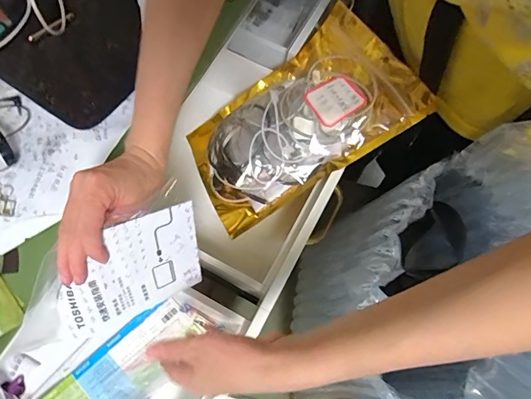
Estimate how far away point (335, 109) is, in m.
0.50
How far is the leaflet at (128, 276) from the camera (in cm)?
36.9
